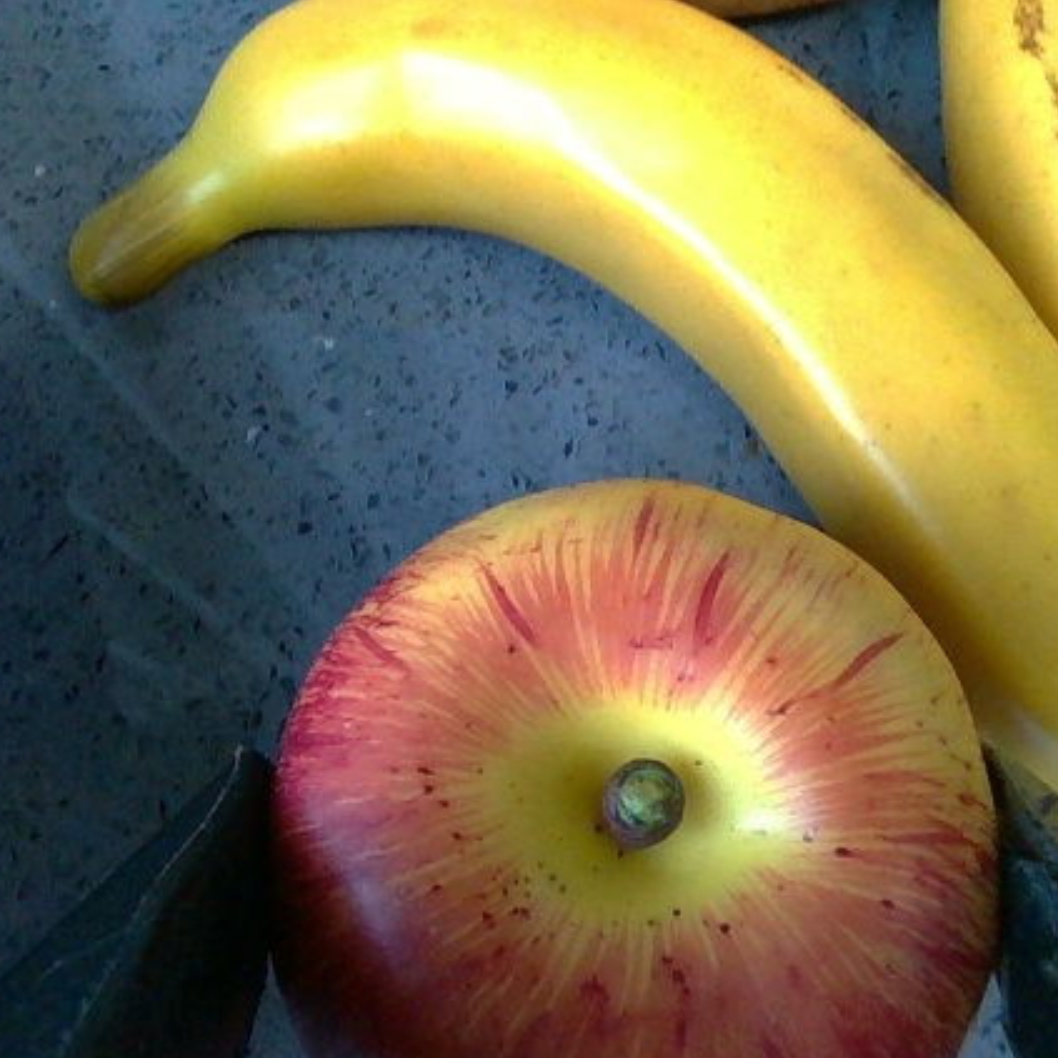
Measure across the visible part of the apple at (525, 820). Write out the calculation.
Physical span ≈ 6.1 cm
Edge pixels: (273, 820), (994, 820)
Span in pixels = 994 − 273 = 721 px
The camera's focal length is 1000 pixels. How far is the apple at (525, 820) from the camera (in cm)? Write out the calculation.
Distance from the camera = focal length × physical span / span in pixels = 1000 × 6.1 / 721 = 8.5 cm
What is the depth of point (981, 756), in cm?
9.3
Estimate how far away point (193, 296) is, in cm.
17.1
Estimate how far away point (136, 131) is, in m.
0.18
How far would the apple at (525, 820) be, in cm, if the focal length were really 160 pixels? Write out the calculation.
Distance from the camera = focal length × physical span / span in pixels = 160 × 6.1 / 721 = 1.4 cm
